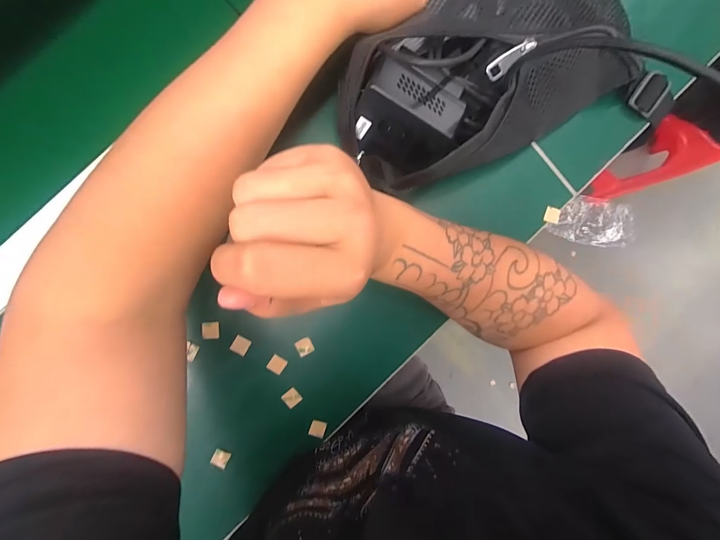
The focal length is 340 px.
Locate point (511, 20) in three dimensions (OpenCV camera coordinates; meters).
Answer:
(0.112, -0.184, 0.248)

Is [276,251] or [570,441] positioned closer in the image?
[276,251]

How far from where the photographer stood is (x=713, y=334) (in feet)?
4.378

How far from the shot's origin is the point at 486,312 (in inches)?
10.81

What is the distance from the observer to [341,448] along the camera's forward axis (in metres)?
0.338

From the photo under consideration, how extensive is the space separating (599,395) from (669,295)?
151.6 centimetres

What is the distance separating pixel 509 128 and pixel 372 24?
139mm

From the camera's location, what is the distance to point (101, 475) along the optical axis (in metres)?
0.174

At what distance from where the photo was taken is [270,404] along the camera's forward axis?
36.1cm

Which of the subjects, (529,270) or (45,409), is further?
(529,270)

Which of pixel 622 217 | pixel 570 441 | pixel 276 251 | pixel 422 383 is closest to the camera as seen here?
pixel 276 251

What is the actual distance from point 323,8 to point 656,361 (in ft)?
6.211

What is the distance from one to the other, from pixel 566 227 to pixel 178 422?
1231 millimetres

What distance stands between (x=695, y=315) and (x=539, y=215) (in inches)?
59.95

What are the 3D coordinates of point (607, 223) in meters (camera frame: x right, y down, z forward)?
(0.819, -0.155, 1.115)

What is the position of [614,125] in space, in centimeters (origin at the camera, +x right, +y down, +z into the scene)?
(26.6, -15.1, 35.1)

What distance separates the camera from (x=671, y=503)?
170mm

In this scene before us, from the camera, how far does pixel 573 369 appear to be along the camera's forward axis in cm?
25.0

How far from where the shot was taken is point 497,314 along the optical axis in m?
0.274

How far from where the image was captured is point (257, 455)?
0.348 meters

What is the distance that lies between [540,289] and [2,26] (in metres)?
1.182

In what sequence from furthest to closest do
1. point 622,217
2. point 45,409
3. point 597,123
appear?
1. point 622,217
2. point 597,123
3. point 45,409

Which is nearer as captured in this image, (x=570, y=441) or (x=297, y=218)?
(x=297, y=218)
